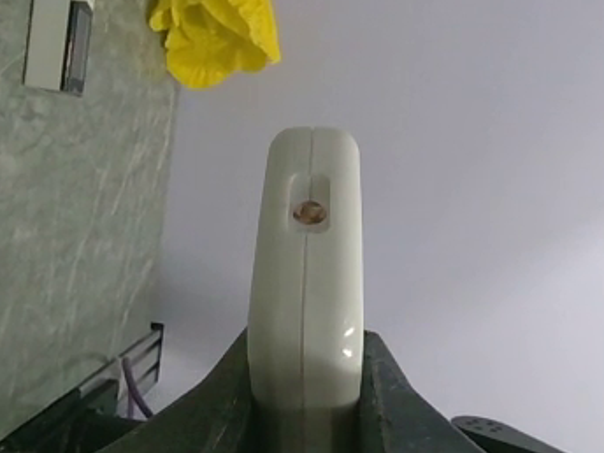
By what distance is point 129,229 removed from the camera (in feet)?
2.15

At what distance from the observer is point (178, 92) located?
774 mm

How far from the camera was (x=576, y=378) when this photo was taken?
0.84m

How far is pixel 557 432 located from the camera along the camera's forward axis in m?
0.85

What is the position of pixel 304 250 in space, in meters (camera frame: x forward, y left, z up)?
(0.107, -0.001, -0.004)

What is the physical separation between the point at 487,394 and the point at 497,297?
124mm

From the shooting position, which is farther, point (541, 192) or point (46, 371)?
point (541, 192)

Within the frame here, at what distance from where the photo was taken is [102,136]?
0.55 meters

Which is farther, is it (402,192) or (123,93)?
(402,192)

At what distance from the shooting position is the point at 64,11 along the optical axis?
1.305 ft

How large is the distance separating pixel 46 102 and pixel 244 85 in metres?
0.40

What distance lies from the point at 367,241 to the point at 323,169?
0.71 metres

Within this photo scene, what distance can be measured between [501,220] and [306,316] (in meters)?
0.77

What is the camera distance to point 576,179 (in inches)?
32.39

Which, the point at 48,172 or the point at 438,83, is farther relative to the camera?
the point at 438,83

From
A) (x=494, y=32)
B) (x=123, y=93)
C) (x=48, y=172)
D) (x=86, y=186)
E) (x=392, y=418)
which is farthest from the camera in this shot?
(x=494, y=32)

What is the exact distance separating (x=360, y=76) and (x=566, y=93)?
9.81 inches

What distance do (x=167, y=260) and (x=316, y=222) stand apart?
28.92 inches

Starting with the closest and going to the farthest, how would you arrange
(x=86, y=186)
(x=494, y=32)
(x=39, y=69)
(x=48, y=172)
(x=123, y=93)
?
(x=39, y=69) < (x=48, y=172) < (x=86, y=186) < (x=123, y=93) < (x=494, y=32)

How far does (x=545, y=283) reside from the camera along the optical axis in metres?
0.83

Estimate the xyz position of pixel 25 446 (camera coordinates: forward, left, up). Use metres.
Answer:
(0.458, 0.182, -0.146)

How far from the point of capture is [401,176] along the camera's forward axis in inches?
32.30

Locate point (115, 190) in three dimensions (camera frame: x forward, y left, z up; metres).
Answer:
(0.597, 0.158, 0.030)
